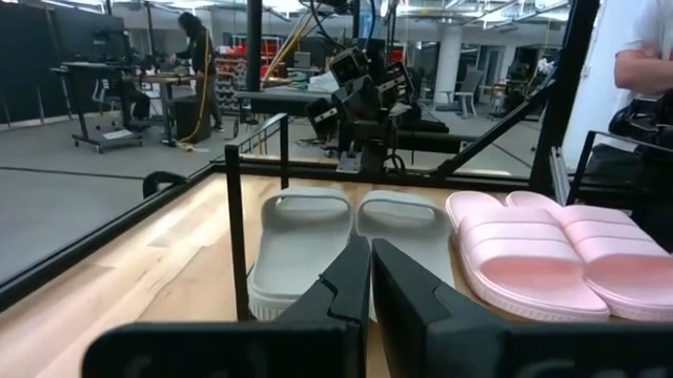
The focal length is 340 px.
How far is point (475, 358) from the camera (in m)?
0.04
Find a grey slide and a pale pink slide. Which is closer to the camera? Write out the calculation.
Grey slide: at (307, 213), depth ≈ 39.1 cm
Pale pink slide: at (522, 263), depth ≈ 31.3 cm
Depths: 31.3 < 39.1
Closer: pale pink slide
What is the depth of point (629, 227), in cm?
34.3
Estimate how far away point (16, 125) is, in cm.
363.5
